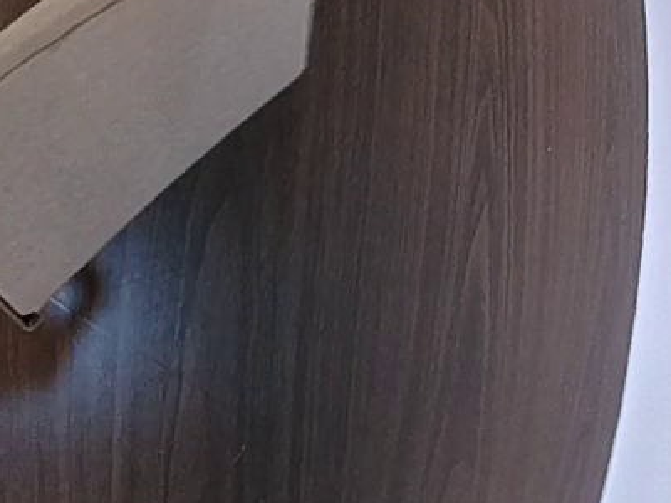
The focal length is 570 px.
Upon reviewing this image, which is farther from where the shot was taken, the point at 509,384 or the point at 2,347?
the point at 509,384

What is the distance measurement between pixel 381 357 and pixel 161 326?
125 mm

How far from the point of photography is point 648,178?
50.5 cm

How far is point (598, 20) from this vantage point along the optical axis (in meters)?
0.44

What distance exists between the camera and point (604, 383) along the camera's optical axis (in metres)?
0.45

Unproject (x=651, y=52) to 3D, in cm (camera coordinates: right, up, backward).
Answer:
(32.4, 21.1, -50.4)

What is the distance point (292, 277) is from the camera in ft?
0.92

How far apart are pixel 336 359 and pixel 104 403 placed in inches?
4.77

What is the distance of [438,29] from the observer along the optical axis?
0.33m

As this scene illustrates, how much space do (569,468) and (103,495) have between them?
14.41 inches

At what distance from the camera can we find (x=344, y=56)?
11.63 inches

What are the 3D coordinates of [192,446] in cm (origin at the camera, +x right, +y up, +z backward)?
(-6.8, -9.1, -25.1)

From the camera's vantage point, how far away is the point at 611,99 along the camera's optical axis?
45.2 centimetres

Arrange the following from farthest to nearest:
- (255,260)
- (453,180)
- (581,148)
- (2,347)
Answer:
1. (581,148)
2. (453,180)
3. (255,260)
4. (2,347)

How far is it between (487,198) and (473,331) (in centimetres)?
8.5

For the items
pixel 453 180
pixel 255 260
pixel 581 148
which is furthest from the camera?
pixel 581 148

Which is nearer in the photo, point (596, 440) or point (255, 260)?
point (255, 260)

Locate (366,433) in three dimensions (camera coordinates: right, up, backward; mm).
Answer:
(18, -101, -306)

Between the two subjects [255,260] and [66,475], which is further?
[255,260]

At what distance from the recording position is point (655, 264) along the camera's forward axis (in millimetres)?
498

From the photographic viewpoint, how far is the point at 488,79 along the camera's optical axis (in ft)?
1.18

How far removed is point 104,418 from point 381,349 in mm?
152

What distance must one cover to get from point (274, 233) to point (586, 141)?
288 mm
